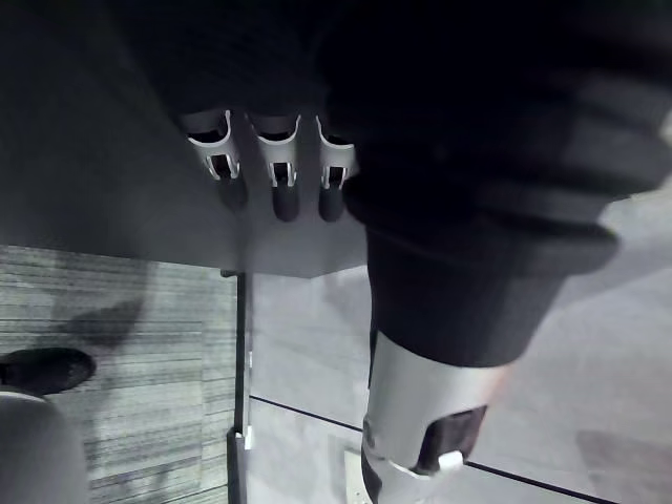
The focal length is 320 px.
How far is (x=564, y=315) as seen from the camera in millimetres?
249

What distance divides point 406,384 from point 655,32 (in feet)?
0.277

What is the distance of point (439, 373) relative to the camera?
0.285 ft

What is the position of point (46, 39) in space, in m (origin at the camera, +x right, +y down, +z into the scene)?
(-0.096, -0.073, 0.099)

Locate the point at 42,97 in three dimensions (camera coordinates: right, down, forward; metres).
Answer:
(-0.121, -0.068, 0.125)

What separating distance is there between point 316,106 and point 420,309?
0.176 ft

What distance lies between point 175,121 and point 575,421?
329 millimetres

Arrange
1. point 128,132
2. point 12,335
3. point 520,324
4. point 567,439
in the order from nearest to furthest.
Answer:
point 520,324, point 128,132, point 567,439, point 12,335

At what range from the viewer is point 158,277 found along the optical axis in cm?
62.5

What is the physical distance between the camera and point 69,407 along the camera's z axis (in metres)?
0.506

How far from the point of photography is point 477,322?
3.10 inches

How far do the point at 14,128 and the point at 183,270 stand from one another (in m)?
0.549

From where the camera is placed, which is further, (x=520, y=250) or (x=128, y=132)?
(x=128, y=132)

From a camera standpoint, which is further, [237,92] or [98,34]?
[98,34]

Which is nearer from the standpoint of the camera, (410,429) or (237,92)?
(237,92)

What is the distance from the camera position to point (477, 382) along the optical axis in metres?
0.089

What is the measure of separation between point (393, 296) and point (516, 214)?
3.4 centimetres

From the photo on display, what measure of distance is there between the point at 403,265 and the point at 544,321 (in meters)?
0.245

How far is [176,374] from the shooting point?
61.7cm

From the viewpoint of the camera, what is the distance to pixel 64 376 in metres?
0.493

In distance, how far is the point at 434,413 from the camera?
0.294 ft

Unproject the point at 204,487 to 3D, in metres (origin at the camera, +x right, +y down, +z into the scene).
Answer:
(-0.269, 0.436, 0.616)

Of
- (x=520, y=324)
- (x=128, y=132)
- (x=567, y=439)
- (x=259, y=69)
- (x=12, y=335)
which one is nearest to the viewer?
(x=259, y=69)
